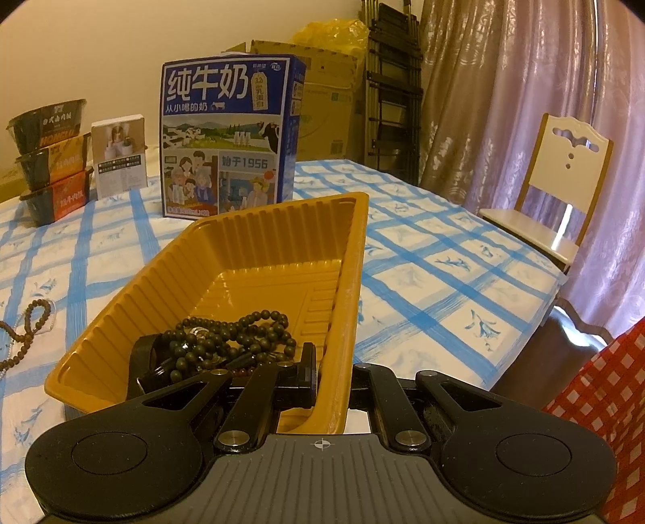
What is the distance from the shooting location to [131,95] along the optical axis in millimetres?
863

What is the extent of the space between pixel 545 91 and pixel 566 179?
1.506 feet

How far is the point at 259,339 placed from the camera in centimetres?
21.2

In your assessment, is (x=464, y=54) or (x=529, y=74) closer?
(x=529, y=74)

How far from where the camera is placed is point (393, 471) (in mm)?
47

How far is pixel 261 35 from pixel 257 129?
1106 millimetres

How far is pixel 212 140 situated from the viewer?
0.408 m

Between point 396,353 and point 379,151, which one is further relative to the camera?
point 379,151

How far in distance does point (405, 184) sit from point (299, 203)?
0.630 metres

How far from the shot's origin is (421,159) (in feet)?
5.569

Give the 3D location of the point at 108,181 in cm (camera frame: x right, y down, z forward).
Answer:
(-49.2, -22.4, 54.1)

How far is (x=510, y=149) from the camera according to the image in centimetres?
119.0

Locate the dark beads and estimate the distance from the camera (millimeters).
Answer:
[234,339], 219 millimeters

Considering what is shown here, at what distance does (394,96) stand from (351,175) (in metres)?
0.988

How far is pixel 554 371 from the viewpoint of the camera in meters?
0.935

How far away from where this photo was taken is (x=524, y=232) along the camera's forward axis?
0.883 m

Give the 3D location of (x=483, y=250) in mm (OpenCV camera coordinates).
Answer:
(307, -53, 512)

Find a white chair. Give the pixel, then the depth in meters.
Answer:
[560,177], 0.954 meters

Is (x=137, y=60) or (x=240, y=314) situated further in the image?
(x=137, y=60)
